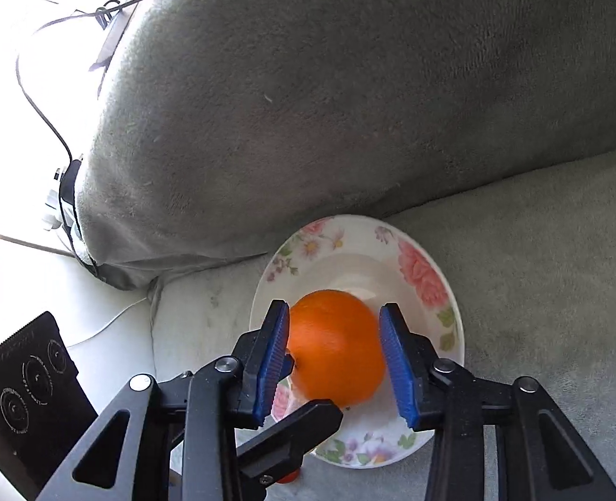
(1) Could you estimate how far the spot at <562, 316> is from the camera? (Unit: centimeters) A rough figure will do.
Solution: ~11 centimeters
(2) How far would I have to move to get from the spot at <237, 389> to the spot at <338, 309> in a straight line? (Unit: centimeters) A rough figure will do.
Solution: ~10 centimeters
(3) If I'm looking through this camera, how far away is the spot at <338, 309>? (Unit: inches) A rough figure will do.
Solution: ~6 inches
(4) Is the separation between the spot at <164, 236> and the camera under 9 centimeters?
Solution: No
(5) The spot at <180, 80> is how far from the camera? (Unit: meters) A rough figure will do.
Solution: ~0.08 meters
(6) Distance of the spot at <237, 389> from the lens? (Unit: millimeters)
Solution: ~74 millimeters
